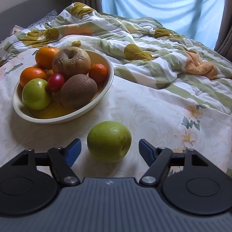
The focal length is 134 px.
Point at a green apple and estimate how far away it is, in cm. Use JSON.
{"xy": [109, 141], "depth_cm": 11.8}
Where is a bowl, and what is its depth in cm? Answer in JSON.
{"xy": [107, 85], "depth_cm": 19.3}
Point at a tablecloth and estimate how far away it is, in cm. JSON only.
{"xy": [152, 116], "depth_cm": 19.8}
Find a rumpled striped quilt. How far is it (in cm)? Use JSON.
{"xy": [143, 53], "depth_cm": 56.0}
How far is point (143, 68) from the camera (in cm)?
45.2
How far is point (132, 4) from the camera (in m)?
1.05
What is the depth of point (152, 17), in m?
1.05
